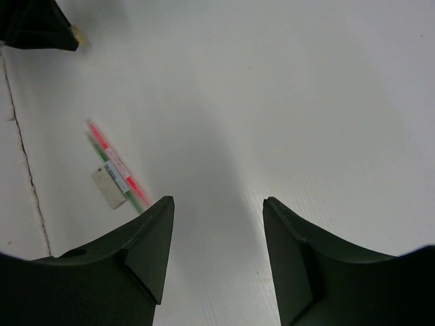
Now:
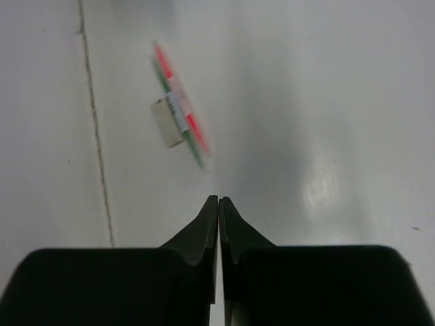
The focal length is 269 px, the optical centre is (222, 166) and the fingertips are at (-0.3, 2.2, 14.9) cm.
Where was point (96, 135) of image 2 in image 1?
[39, 210]
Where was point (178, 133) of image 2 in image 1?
[120, 194]
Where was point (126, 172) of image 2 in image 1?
[74, 240]
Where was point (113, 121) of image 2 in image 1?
[55, 194]
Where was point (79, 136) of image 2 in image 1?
[19, 215]
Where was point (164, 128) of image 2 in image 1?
[106, 193]
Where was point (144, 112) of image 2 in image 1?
[85, 181]
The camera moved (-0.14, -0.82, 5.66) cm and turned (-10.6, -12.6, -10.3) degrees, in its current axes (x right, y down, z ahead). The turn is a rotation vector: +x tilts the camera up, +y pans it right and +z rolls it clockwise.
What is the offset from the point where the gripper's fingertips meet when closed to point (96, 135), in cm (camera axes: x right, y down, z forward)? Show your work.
In image 1: (39, 210)
Lens distortion: small, but there's too little parallax to triangulate reliably
Estimated depth ≈ 32.7 cm
Right of the camera = (x - centre x) · depth / focal length = (96 - 222) · 32.7 / 269 = -15.3 cm
Down from the camera = (y - centre y) · depth / focal length = (135 - 166) · 32.7 / 269 = -3.8 cm
Offset = (right, down, depth) - fingertips = (-15.3, -3.8, 32.7) - (-0.3, 2.2, 14.9) = (-15.0, -6.0, 17.8) cm
Between the fingers? no
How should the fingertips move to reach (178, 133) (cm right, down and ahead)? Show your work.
In image 1: (120, 194)
Lens distortion: small
Corrected for the turn = (120, 194) rotated by (10.6, 12.6, 10.3) degrees = (184, 131)
Shift in x = 184 - 178 = 6 px, too small to triangulate
Estimated depth ≈ 30.0 cm
Right of the camera = (x - centre x) · depth / focal length = (178 - 222) · 30.0 / 269 = -4.9 cm
Down from the camera = (y - centre y) · depth / focal length = (133 - 166) · 30.0 / 269 = -3.7 cm
Offset = (right, down, depth) - fingertips = (-4.9, -3.7, 30.0) - (-0.3, 2.2, 14.9) = (-4.6, -5.9, 15.1) cm
Between the fingers? no
